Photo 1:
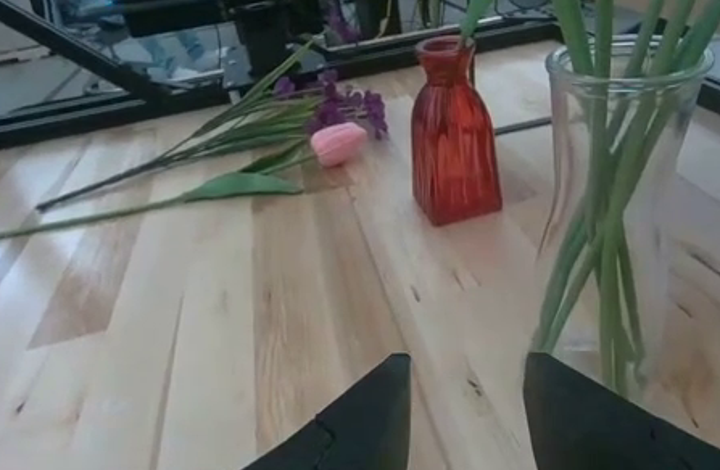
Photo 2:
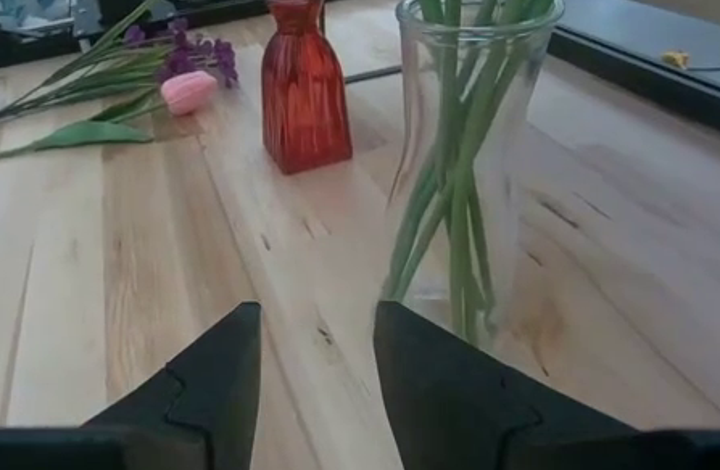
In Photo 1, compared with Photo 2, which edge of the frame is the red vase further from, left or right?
left
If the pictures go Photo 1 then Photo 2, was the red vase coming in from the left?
no
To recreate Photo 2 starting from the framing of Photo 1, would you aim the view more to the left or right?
right
